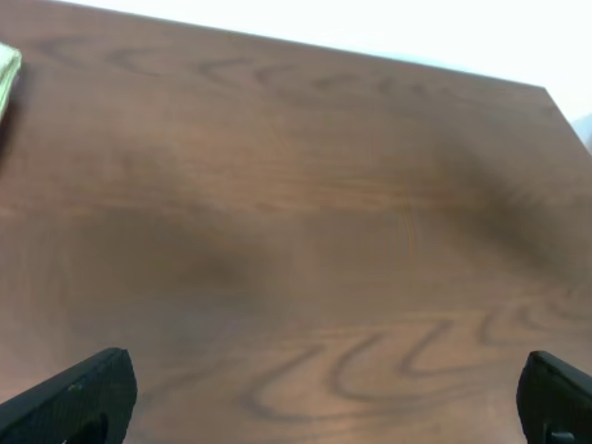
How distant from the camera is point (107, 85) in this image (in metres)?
0.555

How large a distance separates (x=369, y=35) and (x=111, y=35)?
454 mm

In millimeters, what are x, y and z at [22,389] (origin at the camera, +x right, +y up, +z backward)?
(-228, -140, -362)

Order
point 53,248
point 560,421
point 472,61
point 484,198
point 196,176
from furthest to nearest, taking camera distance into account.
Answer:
1. point 472,61
2. point 484,198
3. point 196,176
4. point 53,248
5. point 560,421

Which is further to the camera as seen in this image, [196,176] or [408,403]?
[196,176]

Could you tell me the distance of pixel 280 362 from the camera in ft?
1.464

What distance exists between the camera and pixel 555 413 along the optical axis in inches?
3.05

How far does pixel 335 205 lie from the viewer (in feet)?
1.915

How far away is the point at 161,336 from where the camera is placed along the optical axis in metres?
0.420

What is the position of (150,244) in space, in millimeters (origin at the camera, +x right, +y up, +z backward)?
(-157, -25, -465)

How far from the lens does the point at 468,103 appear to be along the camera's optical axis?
0.852 m

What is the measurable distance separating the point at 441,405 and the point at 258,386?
8.77 inches

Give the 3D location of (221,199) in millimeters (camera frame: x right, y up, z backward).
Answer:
(-92, 28, -525)

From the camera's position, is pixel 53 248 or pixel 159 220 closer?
pixel 53 248

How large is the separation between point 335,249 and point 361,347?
12.9cm

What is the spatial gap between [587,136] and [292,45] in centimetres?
100.7

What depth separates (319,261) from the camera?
1.730 ft

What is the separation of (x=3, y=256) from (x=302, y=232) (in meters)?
0.314

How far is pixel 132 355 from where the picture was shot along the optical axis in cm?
40.3

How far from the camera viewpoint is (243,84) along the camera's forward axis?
0.645 metres

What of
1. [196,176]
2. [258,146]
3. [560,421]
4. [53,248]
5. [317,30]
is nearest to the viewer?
[560,421]

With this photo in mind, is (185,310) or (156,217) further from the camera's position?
(156,217)

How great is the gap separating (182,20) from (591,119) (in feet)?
3.799
